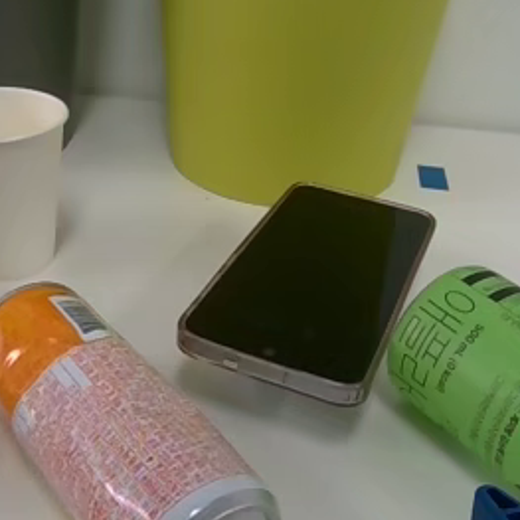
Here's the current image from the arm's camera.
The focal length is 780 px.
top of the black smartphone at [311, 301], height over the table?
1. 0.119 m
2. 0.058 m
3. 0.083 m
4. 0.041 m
4

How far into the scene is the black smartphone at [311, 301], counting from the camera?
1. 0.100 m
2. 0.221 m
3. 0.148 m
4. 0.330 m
4

